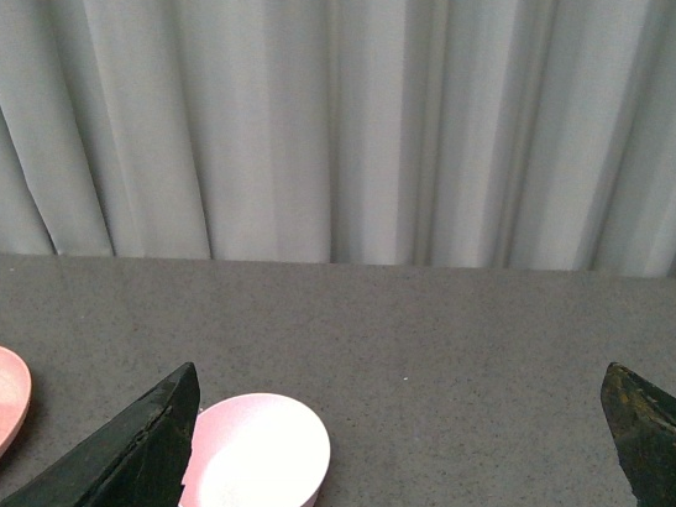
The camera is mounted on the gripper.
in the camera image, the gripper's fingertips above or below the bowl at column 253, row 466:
above
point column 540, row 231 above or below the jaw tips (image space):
above
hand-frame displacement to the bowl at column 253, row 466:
9 centimetres left, 29 centimetres down, 20 centimetres forward
